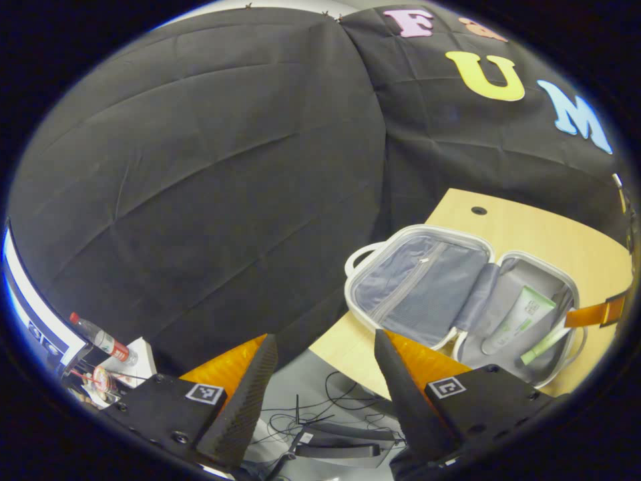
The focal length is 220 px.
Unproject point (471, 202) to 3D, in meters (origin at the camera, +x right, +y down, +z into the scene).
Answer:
(0.608, -0.179, 0.691)

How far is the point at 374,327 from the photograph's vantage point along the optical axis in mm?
334

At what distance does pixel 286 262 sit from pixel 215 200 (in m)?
0.420

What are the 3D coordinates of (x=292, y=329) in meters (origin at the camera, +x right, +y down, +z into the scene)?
(-0.146, 0.518, 1.000)

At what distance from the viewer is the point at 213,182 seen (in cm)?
58.9

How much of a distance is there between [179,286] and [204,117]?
627 mm

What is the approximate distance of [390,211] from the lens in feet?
4.606

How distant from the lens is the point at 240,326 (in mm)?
780

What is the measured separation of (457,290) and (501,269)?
0.137m

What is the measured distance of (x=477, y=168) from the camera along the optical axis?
80.3cm

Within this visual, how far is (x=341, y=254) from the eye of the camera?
113.7cm

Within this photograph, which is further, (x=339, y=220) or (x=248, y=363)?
(x=339, y=220)

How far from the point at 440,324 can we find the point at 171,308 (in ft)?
2.544

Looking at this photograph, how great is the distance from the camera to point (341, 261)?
3.778ft

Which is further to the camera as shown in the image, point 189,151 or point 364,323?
point 189,151

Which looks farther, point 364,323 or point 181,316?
point 181,316

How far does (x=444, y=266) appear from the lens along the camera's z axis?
41.0cm

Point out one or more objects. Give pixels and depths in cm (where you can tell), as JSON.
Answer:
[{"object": "thinner green tube", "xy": [545, 343]}, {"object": "suitcase", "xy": [420, 284], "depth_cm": 39.6}, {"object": "large tube", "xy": [518, 319]}]
